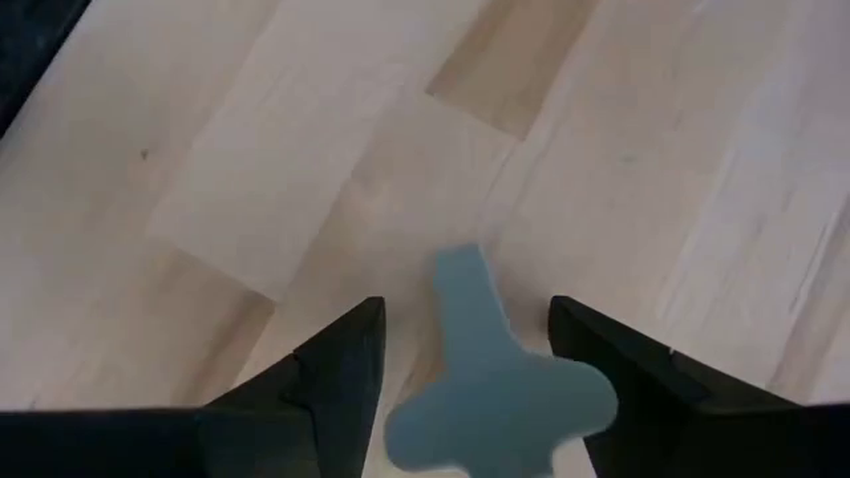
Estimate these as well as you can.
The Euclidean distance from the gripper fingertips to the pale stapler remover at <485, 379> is 4 centimetres.
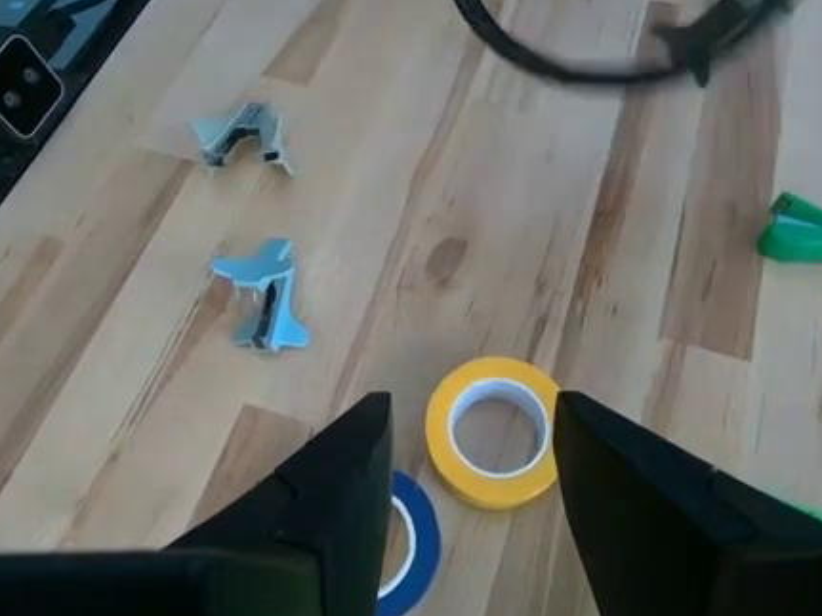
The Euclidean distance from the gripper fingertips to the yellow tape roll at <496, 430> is 18 centimetres.
